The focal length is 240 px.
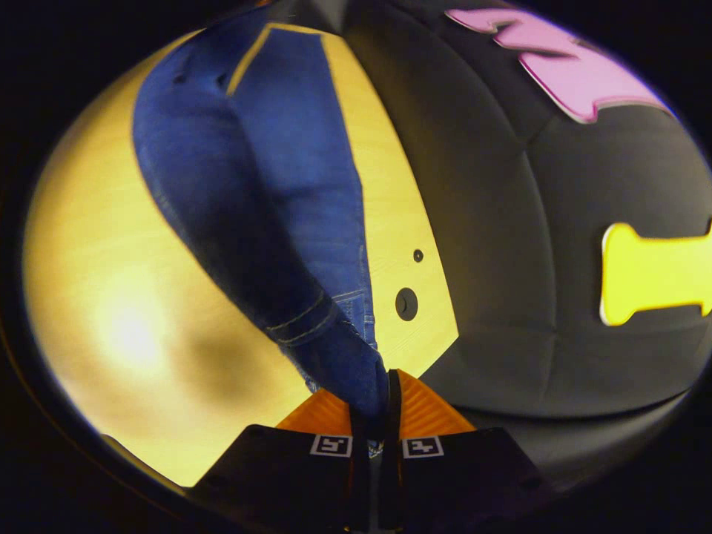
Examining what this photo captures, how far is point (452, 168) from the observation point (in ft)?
1.02

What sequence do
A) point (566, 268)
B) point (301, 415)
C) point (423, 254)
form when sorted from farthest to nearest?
point (423, 254), point (566, 268), point (301, 415)

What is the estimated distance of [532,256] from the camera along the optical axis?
0.878ft

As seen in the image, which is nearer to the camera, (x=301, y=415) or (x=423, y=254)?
(x=301, y=415)

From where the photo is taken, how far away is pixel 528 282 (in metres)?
0.28

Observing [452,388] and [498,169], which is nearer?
[498,169]

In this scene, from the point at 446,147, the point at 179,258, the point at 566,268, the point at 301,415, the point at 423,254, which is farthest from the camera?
the point at 423,254

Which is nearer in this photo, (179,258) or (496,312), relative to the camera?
(179,258)

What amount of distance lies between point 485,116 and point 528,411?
629 millimetres

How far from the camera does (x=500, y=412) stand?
37.3 centimetres

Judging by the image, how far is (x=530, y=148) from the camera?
203 millimetres

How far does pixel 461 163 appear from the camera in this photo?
297 millimetres

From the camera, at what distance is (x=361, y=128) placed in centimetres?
32.7

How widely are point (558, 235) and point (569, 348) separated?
0.21 m

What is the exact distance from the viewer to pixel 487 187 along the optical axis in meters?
0.28

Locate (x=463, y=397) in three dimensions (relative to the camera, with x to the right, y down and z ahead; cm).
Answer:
(25.8, 36.4, 45.4)

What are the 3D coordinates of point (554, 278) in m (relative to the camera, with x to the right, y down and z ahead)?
(0.276, 0.016, 0.247)

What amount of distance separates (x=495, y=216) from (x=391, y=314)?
0.730 ft

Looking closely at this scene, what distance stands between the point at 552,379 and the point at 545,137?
44.2 centimetres

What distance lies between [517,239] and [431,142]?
21.6 cm

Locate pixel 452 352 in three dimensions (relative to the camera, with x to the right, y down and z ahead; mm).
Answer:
(205, 209, 448)

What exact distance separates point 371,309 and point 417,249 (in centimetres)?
15.2

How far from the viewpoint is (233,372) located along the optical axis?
18.1 cm
